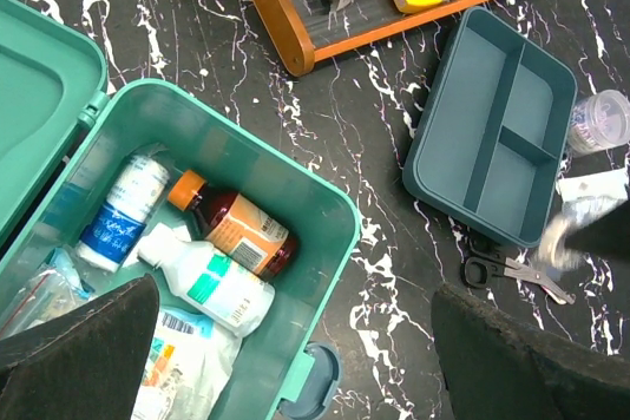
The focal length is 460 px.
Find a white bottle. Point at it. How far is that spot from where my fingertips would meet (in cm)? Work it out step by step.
Where the fingertips would meet: pixel (291, 290), depth ~ 14.9 cm
White bottle: pixel (202, 275), depth ~ 31.9 cm
Ahead = object depth - fingertip depth = 31.9 - 14.9 = 17.0 cm
Right of the fingertips ~ -6.3 cm
Down from the fingertips ~ 1.1 cm
Distance = sqrt(ahead**2 + right**2 + down**2) = sqrt(17.0**2 + (-6.3)**2 + 1.1**2) = 18.2 cm
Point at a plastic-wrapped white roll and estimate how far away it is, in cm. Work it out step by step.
Position in the image: (107, 240)
Opposite edges: (92, 263), (158, 162)
Apparent span = sqrt((158 - 92)**2 + (263 - 162)**2) = 121 px
Real span ~ 8.2 cm
Distance = focal length * real span / apparent span = 460 * 8.2 / 121 = 31.2 cm
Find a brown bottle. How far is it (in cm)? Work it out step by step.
Position in the image: (230, 222)
Opposite edges: (177, 182), (286, 264)
Apparent span = sqrt((286 - 177)**2 + (264 - 182)**2) = 136 px
Real span ~ 9.9 cm
Distance = focal length * real span / apparent span = 460 * 9.9 / 136 = 33.5 cm
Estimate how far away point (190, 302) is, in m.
0.330
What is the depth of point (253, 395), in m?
0.285
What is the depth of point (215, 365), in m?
0.319
